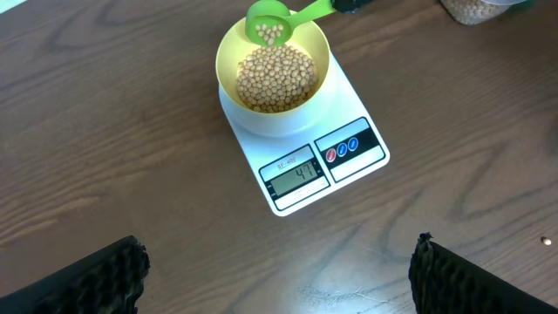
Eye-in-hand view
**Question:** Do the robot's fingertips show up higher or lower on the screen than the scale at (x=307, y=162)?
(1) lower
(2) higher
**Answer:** (1)

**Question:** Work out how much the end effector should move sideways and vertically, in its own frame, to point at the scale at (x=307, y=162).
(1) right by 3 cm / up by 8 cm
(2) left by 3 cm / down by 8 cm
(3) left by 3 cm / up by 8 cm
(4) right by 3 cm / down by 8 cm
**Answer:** (4)

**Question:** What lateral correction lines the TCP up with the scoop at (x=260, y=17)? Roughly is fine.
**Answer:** Left by 2 cm

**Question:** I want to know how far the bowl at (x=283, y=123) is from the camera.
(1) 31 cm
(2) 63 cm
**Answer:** (1)

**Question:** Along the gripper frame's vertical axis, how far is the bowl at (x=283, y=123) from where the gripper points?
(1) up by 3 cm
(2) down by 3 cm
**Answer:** (2)

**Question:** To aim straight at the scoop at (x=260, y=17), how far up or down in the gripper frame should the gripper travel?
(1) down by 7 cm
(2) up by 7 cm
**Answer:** (2)

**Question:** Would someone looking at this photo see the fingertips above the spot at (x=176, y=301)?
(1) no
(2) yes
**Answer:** (2)

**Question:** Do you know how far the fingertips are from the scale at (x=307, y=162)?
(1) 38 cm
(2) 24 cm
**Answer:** (2)

